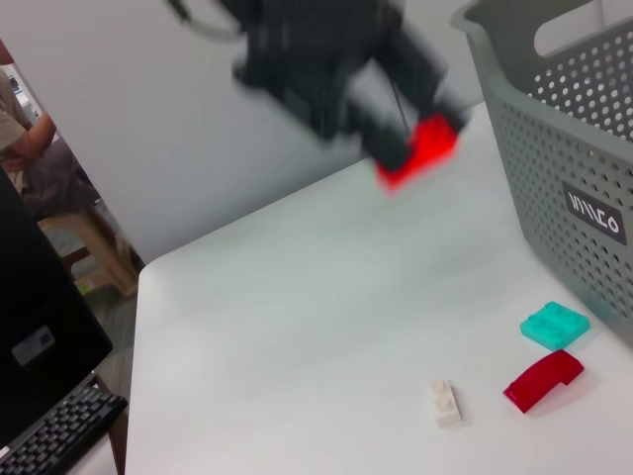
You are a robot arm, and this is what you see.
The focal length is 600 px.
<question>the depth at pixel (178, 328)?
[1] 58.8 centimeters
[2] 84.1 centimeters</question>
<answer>1</answer>
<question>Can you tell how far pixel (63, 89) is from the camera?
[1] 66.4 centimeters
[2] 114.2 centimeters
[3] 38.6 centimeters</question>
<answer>1</answer>
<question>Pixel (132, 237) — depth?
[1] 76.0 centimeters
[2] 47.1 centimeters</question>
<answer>1</answer>
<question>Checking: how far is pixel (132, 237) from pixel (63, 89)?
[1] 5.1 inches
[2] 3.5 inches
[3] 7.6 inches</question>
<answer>3</answer>
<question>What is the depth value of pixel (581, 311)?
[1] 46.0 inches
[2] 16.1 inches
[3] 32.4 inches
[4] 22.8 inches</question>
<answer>2</answer>
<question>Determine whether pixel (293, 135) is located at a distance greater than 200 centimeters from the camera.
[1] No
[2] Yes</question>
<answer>1</answer>
